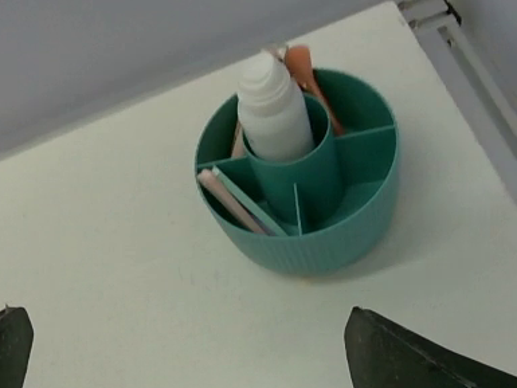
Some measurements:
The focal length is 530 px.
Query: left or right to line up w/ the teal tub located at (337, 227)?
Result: Right
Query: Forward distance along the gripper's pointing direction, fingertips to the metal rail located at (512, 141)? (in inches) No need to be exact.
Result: Approximately 11 inches
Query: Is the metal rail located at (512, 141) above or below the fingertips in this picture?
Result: Above
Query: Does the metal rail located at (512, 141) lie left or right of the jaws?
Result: Right
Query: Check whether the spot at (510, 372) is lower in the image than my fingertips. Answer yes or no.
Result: Yes
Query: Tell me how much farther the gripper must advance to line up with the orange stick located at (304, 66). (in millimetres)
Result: Approximately 283 millimetres
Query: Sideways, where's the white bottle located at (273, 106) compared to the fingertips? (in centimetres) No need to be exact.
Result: Right 5 centimetres
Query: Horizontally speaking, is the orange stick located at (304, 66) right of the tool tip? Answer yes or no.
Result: Yes
